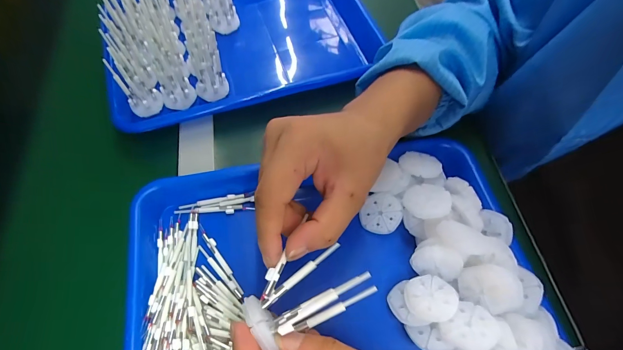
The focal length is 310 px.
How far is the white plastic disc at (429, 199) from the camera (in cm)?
26.9
